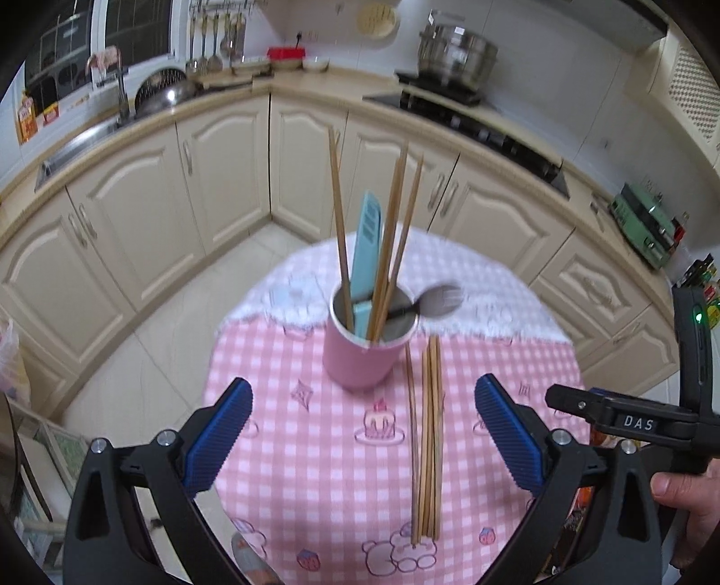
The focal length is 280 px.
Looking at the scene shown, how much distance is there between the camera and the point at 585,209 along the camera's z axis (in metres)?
0.632

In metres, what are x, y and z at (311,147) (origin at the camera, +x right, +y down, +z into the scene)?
(-0.205, -0.609, 0.967)

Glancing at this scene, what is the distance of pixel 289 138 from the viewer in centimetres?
98.8

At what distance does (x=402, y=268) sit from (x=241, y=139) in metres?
0.969

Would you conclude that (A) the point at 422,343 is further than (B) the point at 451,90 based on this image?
No

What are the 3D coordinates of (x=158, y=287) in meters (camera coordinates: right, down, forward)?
(-0.885, -0.060, 0.964)

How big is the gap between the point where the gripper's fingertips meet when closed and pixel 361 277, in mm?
137

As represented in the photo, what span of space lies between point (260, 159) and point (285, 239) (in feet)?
1.502

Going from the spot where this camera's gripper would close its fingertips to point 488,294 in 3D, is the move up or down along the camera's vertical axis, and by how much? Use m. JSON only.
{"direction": "up", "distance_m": 0.047}

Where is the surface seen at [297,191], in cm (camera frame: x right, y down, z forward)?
(-30.1, -50.6, 118.1)

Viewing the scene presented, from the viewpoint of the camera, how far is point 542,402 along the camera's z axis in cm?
32.8

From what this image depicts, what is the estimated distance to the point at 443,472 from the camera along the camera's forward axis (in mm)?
260

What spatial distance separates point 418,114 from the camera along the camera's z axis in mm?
744

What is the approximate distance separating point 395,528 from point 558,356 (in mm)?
370

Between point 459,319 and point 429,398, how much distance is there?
0.133 meters

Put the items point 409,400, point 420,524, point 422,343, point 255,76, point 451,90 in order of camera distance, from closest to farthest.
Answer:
point 420,524, point 409,400, point 422,343, point 451,90, point 255,76

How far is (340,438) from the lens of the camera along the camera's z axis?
0.268 m

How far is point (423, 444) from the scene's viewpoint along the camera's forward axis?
275 millimetres

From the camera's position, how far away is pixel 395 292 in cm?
26.6

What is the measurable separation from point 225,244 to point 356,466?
49.92 inches

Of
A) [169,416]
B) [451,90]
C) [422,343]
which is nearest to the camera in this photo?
[422,343]

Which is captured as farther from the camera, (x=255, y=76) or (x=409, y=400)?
(x=255, y=76)

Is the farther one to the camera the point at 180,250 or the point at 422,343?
the point at 180,250

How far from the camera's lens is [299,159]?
1038 mm

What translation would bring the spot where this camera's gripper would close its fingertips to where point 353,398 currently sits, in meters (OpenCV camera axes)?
(-0.010, 0.073, 0.168)

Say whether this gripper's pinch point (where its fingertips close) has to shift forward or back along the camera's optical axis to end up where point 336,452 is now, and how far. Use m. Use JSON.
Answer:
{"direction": "forward", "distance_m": 0.128}

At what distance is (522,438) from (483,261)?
0.452m
